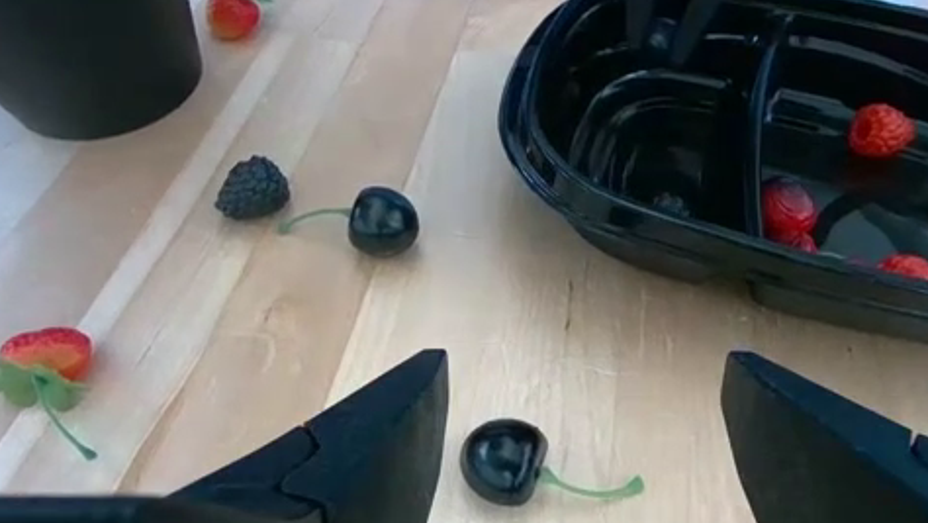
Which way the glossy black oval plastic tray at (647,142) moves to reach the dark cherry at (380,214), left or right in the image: left.
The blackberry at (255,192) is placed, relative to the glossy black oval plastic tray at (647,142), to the left in this shot.
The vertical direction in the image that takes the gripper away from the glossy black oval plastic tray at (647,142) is down.
